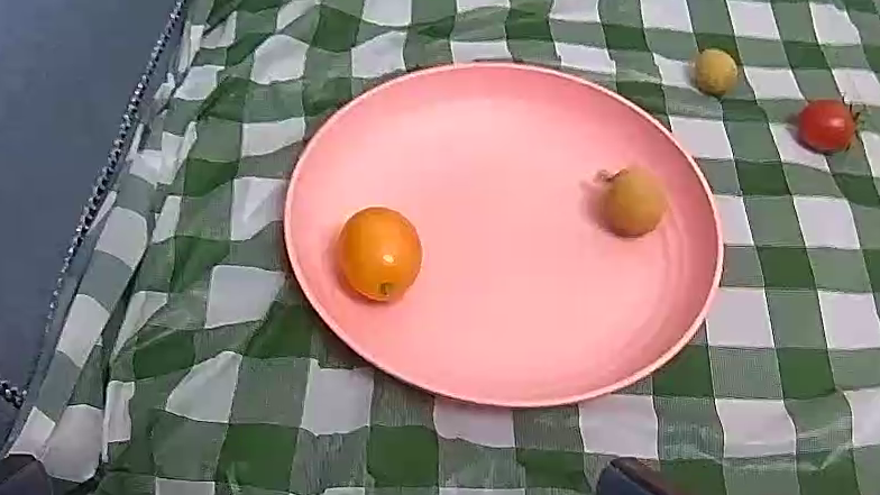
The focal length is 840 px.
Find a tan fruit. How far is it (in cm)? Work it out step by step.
Position in the image: (633, 201)
Edges: (616, 171), (647, 233)
Apparent size = √((647 - 616)² + (233 - 171)²) = 69 px
Physical size ≈ 3.3 cm
Depth = focal length × physical size / apparent size = 840 × 3.3 / 69 = 40.2 cm
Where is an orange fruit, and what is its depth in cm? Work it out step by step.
Position in the image: (379, 251)
Edges: (377, 207), (377, 303)
Apparent size = 303 - 207 = 96 px
Physical size ≈ 4.2 cm
Depth = focal length × physical size / apparent size = 840 × 4.2 / 96 = 36.8 cm
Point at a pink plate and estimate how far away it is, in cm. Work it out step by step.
Position in the image: (506, 320)
Edges: (284, 205), (722, 264)
Apparent size = √((722 - 284)² + (264 - 205)²) = 442 px
Physical size ≈ 20.2 cm
Depth = focal length × physical size / apparent size = 840 × 20.2 / 442 = 38.4 cm
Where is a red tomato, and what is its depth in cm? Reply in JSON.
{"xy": [828, 125], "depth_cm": 40.3}
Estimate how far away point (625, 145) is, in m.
0.404
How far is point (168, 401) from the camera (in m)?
0.329
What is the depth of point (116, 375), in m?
0.341
